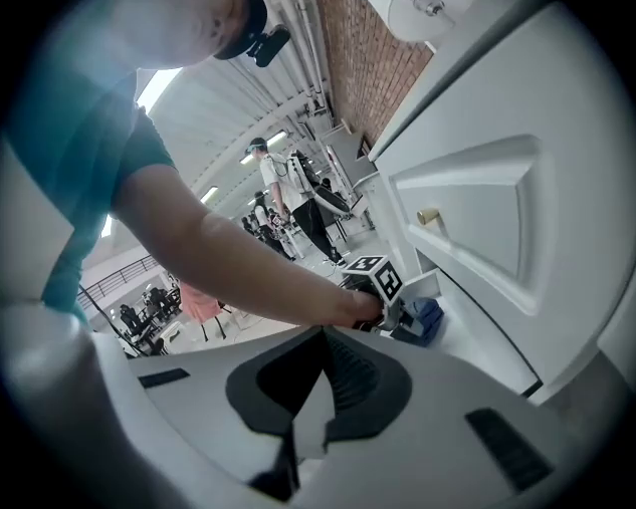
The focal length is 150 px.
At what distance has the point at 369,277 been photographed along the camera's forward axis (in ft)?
0.723

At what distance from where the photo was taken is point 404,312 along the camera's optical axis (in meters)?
0.232

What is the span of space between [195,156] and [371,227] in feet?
12.157

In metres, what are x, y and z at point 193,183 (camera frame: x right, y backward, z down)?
(-3.173, -3.041, -1.809)

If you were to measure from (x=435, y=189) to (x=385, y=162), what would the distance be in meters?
0.148

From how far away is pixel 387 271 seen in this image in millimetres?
236

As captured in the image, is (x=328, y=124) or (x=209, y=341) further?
(x=328, y=124)

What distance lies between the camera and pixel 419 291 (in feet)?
1.209

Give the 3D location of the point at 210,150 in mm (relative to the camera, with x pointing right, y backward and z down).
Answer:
(-2221, -2392, -2145)

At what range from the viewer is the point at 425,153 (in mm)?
121

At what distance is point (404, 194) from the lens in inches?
9.43

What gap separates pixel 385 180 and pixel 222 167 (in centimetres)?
399.9

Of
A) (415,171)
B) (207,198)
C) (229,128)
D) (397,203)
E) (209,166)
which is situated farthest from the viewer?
(207,198)

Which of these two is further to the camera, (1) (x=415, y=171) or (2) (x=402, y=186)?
(2) (x=402, y=186)

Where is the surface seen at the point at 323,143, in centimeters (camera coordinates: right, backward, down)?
(8.9, -260.2, -220.3)

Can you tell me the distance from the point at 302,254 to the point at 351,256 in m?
1.389

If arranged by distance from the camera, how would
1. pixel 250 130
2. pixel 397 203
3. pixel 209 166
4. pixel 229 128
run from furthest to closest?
1. pixel 209 166
2. pixel 250 130
3. pixel 229 128
4. pixel 397 203

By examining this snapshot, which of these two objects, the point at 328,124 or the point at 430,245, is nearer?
the point at 430,245

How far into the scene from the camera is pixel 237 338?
4.737ft

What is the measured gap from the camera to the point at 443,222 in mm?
155

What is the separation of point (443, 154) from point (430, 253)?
18.3 centimetres

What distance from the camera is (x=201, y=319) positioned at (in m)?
1.527

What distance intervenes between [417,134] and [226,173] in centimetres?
443.0
